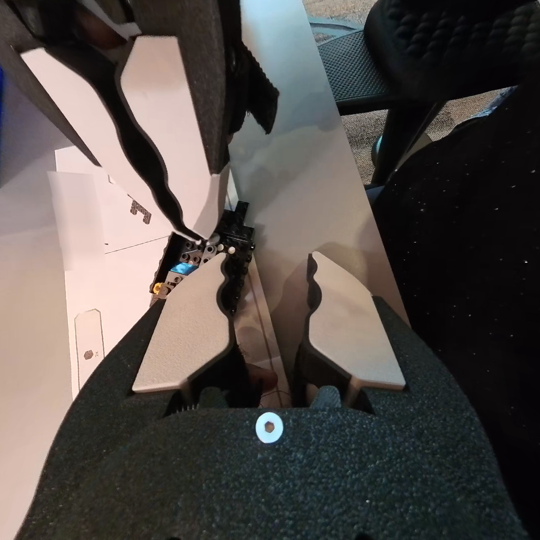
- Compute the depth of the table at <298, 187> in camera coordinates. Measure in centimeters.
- 16.2 centimeters
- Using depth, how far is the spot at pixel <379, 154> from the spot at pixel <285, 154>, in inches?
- 11.0 inches
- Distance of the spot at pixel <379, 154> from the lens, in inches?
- 14.5 inches
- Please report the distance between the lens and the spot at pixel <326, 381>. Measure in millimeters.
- 70 millimeters
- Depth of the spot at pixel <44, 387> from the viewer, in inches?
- 5.6 inches
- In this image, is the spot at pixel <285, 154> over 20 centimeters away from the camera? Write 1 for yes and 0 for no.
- 0
